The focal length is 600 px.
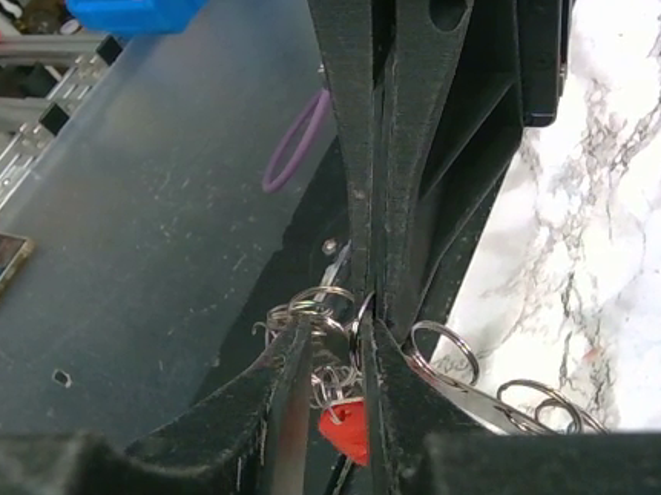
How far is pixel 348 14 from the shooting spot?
0.452 feet

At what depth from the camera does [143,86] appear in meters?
0.70

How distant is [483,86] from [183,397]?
34.4cm

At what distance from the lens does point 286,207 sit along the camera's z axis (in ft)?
1.64

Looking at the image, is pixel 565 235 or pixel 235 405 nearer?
pixel 235 405

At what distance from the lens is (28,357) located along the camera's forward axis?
52.4cm

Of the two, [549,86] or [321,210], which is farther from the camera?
[321,210]

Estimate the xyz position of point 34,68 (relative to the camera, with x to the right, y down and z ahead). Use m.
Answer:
(-0.392, -0.238, 0.815)

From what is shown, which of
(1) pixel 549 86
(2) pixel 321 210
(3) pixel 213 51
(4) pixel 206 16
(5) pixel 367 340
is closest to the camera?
(5) pixel 367 340

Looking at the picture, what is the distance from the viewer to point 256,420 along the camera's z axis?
0.285ft

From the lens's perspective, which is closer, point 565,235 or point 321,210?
point 565,235

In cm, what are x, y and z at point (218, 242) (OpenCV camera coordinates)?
(-9.3, -0.4, 50.7)

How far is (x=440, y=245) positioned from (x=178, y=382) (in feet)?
1.08

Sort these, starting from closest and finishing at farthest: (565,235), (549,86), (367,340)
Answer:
1. (367,340)
2. (549,86)
3. (565,235)

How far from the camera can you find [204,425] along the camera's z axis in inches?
3.37

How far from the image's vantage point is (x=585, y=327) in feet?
1.14

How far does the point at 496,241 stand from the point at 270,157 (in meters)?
0.23

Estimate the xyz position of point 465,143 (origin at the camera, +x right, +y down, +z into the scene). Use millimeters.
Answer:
(35, -27, 156)

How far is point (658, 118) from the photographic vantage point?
404 mm

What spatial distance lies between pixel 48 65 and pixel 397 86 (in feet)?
2.63

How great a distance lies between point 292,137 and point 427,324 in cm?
24.2

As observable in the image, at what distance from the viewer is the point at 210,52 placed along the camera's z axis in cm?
68.1

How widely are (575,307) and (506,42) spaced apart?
24.2 cm
